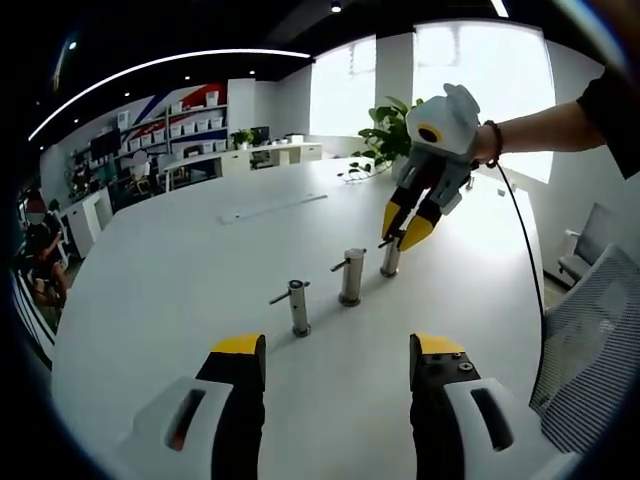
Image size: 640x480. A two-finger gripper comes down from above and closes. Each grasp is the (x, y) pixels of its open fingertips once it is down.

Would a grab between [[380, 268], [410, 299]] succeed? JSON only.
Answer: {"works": false, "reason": "misses"}

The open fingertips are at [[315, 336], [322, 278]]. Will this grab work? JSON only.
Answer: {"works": false, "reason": "blocked"}

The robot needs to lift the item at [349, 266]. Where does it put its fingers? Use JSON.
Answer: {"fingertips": [[328, 270], [374, 288]]}

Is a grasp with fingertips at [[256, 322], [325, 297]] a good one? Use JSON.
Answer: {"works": true}

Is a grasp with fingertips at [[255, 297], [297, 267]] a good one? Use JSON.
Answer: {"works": false, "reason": "misses"}

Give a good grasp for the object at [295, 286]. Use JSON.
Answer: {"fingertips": [[262, 333], [323, 295]]}

